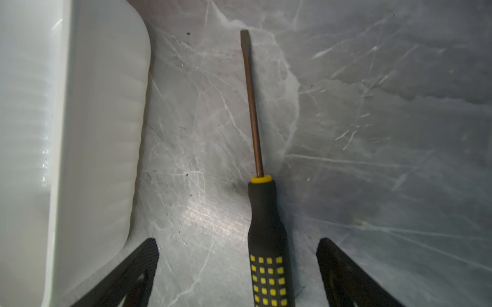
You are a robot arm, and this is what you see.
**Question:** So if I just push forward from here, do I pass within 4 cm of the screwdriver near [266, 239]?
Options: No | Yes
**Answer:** Yes

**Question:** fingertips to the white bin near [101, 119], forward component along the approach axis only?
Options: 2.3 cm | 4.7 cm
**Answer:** 4.7 cm

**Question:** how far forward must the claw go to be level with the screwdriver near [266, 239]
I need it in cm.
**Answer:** 0.8 cm

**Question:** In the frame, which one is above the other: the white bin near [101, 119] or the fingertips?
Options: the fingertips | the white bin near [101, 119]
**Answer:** the white bin near [101, 119]

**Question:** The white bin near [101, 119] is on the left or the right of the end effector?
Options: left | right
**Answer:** left

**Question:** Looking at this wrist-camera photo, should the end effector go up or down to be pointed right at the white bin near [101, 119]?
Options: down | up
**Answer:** up

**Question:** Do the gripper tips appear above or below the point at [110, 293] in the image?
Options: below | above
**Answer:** above

